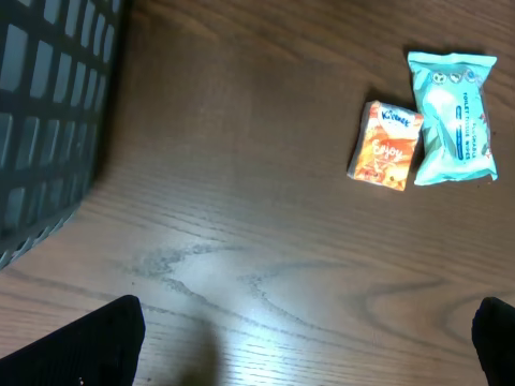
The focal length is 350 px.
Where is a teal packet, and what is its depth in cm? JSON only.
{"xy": [450, 75], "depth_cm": 31.0}
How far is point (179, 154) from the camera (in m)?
0.315
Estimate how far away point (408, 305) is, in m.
0.370
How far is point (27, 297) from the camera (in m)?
0.309
